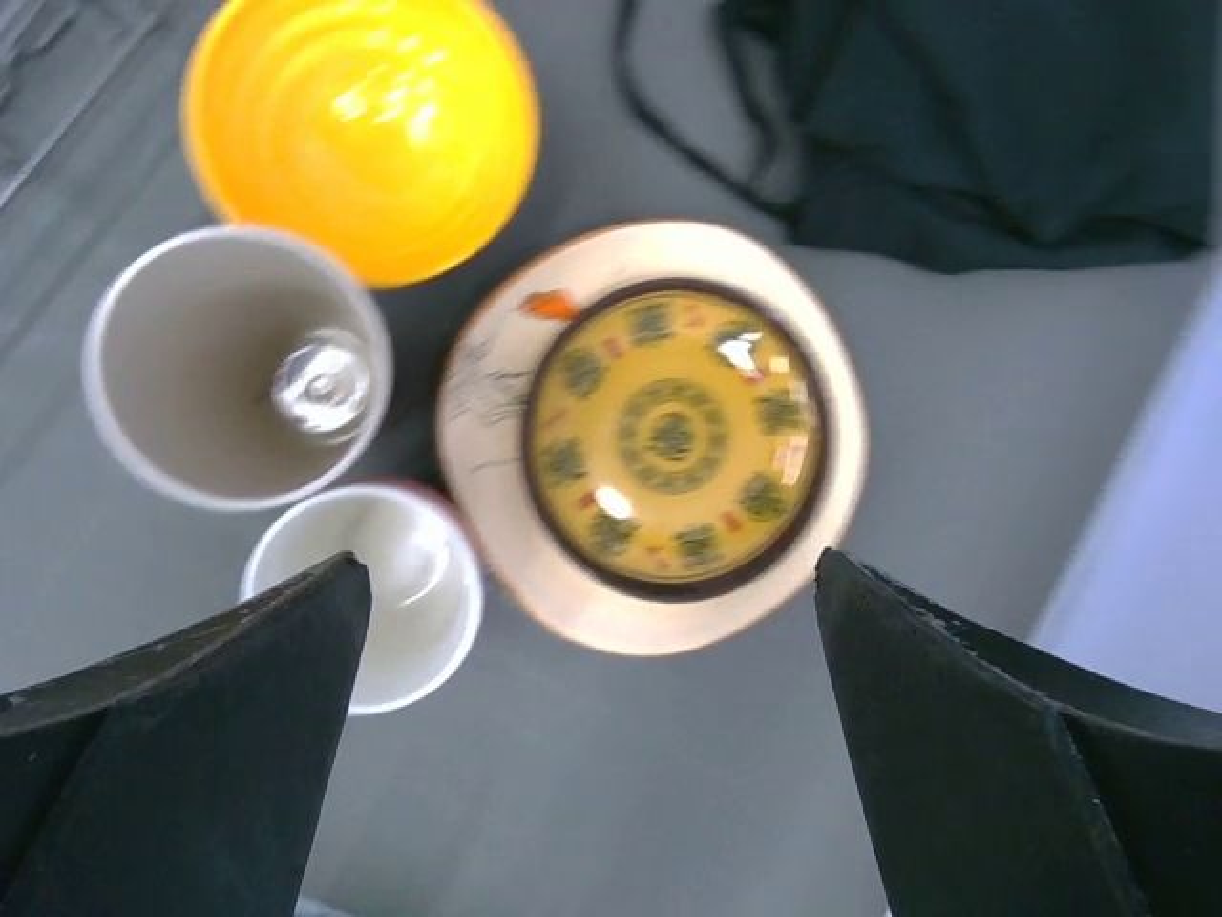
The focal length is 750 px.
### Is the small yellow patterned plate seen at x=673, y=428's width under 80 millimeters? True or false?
False

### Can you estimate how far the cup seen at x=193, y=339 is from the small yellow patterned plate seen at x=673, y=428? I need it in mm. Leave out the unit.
206

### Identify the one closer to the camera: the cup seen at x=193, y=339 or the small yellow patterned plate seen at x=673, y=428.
cup

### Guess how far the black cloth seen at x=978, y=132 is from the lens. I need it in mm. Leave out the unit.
348

